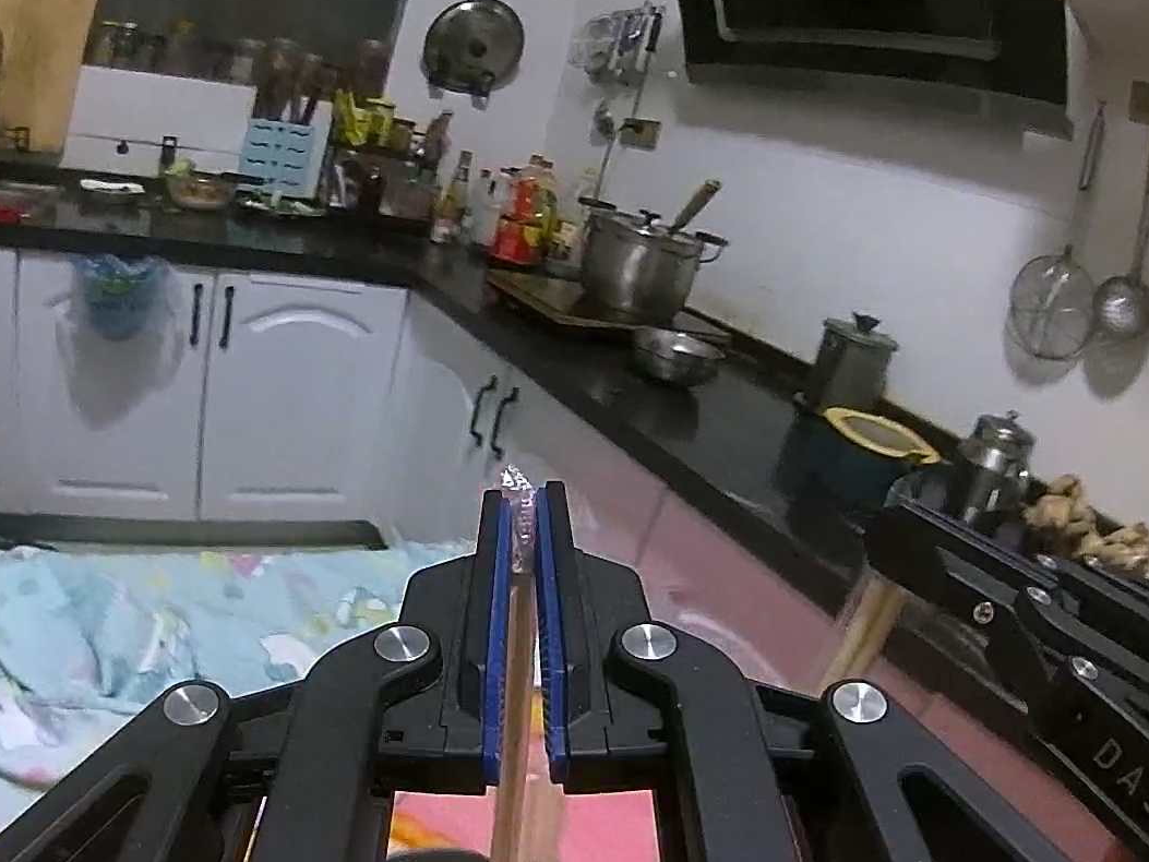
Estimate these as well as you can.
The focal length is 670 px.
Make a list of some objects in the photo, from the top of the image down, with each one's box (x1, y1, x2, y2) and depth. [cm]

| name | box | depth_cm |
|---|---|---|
| metal strainer ladle | [1007, 103, 1105, 361] | 76.0 |
| metal bowl | [164, 170, 241, 213] | 142.6 |
| metal pot lid | [579, 197, 728, 247] | 120.3 |
| stainless steel pot | [582, 202, 728, 324] | 118.1 |
| metal pot lid | [605, 214, 729, 262] | 115.2 |
| blue plastic basket | [77, 254, 168, 342] | 105.8 |
| metal pot lid | [824, 313, 898, 352] | 98.3 |
| metal bowl | [633, 327, 725, 387] | 94.9 |
| metal pot lid | [823, 407, 941, 465] | 68.8 |
| silver metal kettle | [945, 410, 1037, 526] | 66.6 |

